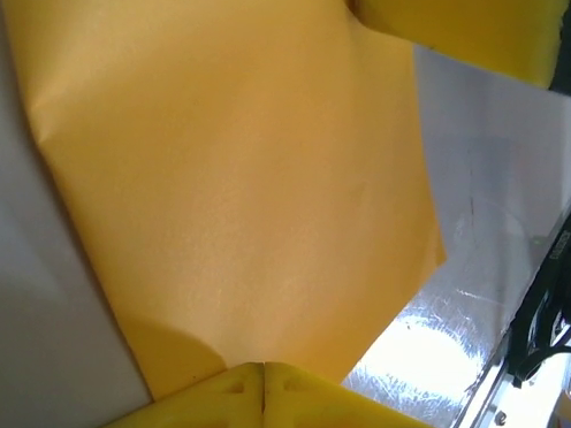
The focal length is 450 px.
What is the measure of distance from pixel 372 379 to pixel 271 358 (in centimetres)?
5.9

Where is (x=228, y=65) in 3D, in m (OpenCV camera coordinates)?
(-0.009, -0.024, 0.074)

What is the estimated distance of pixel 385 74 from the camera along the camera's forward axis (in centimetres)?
11.2

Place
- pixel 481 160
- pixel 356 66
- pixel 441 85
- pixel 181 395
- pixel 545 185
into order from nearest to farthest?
pixel 181 395 → pixel 356 66 → pixel 441 85 → pixel 481 160 → pixel 545 185

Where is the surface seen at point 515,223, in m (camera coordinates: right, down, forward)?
(0.124, 0.005, 0.252)

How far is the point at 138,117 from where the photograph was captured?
63mm

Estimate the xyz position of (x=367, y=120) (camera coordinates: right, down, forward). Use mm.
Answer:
(20, -22, 110)

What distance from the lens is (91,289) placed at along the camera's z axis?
0.062 m

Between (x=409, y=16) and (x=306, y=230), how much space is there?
0.155ft

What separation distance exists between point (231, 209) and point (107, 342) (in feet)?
0.099

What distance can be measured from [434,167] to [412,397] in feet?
0.304

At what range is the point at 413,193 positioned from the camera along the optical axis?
140 mm

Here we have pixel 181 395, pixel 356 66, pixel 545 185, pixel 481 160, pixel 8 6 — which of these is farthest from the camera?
pixel 545 185

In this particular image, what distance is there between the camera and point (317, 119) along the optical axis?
0.311ft

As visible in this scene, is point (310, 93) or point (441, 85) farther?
point (441, 85)

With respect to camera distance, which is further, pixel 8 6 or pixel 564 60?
pixel 564 60

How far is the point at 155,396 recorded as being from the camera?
75mm

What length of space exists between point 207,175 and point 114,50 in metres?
0.025

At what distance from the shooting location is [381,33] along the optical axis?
0.351ft

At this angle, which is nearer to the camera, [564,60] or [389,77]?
[564,60]

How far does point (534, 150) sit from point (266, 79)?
0.725ft

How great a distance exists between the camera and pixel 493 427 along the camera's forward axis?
1.042 feet

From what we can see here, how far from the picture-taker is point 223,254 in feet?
0.267
